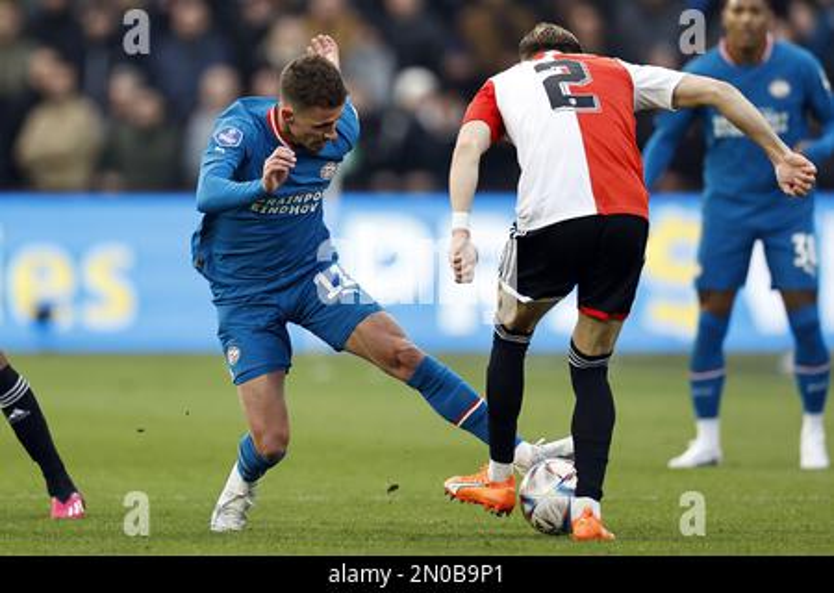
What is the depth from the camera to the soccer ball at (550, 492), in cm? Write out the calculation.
Edges: (548, 458), (548, 534)
Actual size parallel to the image plane ~ 34.6 cm
Size in the image = 534 - 458 = 76 px
Focal length ~ 1990 px
Distance from the camera = focal length * actual size / size in the image = 1990 * 34.6 / 76 = 906.0 cm
